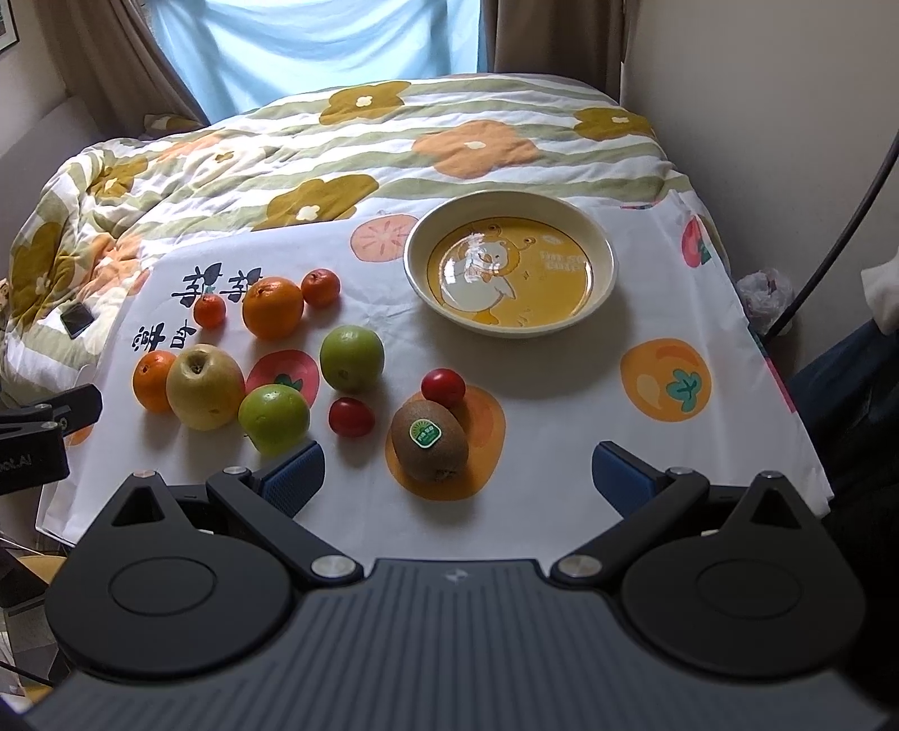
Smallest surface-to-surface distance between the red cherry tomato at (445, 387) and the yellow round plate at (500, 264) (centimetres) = 3.9 centimetres
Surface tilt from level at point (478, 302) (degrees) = 1°
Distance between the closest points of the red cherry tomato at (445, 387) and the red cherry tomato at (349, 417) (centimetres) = 4.1 centimetres
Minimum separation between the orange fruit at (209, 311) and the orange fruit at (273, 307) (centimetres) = 5.1 centimetres
